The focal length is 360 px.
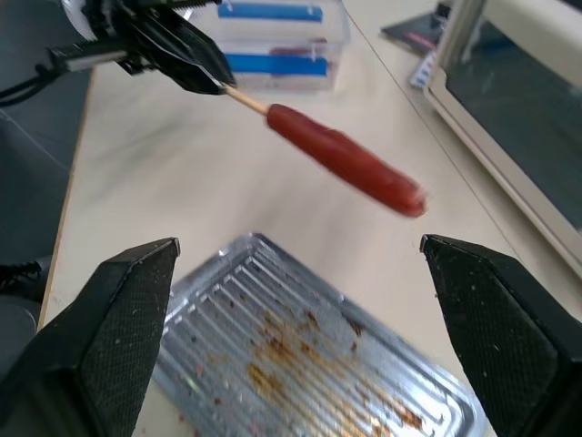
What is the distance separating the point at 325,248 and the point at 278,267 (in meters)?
0.044

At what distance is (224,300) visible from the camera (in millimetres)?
271

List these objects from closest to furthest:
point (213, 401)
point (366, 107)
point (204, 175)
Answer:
1. point (213, 401)
2. point (204, 175)
3. point (366, 107)

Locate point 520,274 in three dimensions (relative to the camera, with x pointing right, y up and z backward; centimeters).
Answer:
(4.7, -1.1, -7.0)

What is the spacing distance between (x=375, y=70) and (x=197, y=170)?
29.4 cm

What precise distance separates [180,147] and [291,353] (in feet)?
0.800

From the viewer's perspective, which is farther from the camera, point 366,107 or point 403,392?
point 366,107

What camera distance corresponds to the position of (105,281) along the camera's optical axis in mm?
69

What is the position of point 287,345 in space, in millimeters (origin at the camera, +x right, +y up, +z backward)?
(2, -90, -254)

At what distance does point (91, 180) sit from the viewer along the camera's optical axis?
13.65 inches

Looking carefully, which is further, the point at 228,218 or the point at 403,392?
the point at 228,218

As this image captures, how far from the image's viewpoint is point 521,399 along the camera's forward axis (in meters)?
0.062

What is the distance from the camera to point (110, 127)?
1.290ft

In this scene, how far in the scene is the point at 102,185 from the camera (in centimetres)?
34.5

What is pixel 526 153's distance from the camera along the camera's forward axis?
0.306 m

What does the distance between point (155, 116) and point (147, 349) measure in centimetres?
38.2

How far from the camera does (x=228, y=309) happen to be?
0.877 ft
